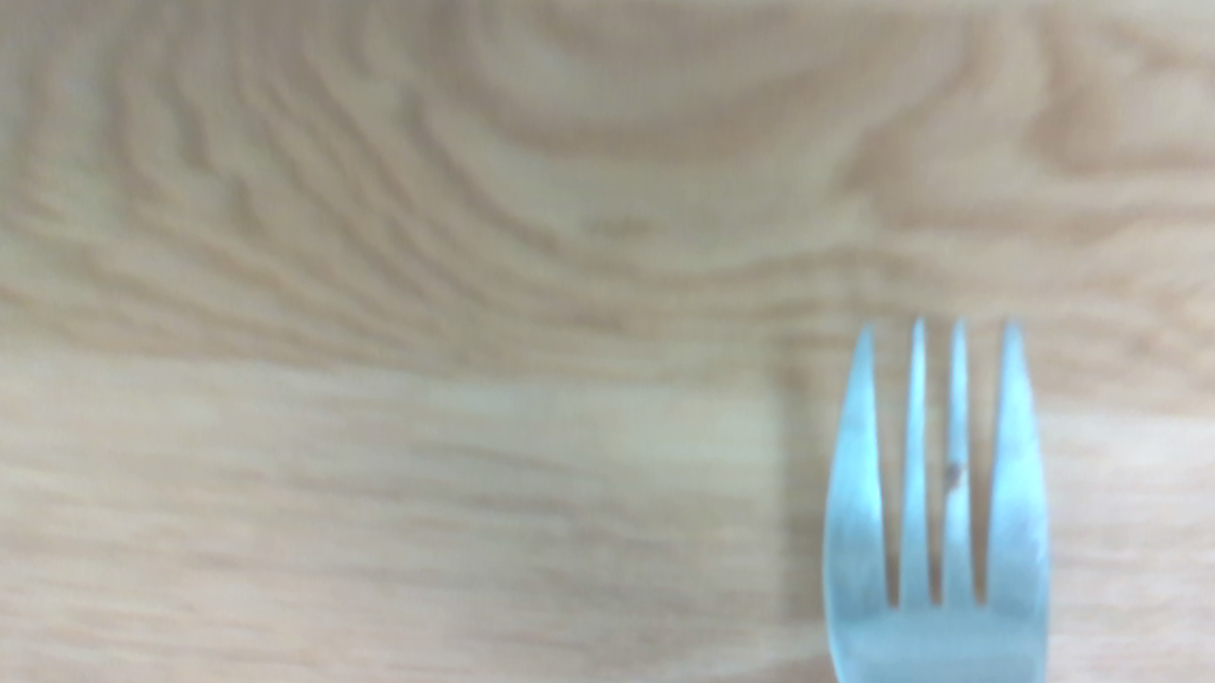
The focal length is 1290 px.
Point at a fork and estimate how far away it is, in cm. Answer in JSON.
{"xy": [944, 679], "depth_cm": 17.2}
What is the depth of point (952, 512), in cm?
18.0
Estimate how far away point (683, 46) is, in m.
0.18
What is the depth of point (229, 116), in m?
0.18
